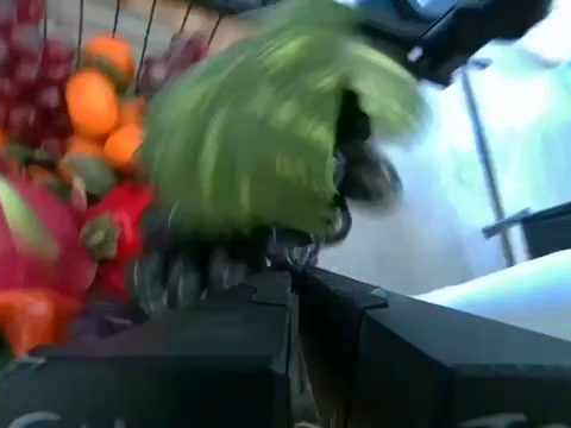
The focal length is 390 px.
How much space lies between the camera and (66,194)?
25.2 centimetres

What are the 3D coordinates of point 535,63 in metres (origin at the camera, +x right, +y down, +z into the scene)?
(1.509, -0.910, 2.417)

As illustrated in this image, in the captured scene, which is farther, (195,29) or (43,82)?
(195,29)

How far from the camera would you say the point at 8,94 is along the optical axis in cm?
23.0

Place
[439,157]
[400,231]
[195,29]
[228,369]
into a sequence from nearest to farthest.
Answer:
[228,369] < [195,29] < [400,231] < [439,157]

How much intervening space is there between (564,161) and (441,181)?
964 millimetres

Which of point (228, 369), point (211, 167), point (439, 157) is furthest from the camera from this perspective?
point (439, 157)

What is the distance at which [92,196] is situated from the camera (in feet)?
0.87

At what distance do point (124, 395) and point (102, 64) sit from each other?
30.3 cm

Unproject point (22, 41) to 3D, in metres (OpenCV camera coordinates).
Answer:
(-0.156, -0.103, 0.217)

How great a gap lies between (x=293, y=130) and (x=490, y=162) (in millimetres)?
2001

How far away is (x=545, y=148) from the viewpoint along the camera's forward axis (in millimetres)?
2111

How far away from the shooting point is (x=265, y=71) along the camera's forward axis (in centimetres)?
10.3

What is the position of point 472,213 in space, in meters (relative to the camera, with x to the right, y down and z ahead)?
(0.798, -0.002, 1.695)

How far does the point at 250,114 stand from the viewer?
10.4cm

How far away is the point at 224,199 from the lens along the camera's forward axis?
0.11 metres

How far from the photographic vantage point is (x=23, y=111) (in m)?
0.24

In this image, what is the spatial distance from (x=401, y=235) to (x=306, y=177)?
141.8cm

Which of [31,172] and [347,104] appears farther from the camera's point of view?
[31,172]

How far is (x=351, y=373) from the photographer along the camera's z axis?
0.233ft

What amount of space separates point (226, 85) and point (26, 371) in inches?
3.33

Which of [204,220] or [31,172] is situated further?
[31,172]

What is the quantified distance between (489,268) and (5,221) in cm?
174.7
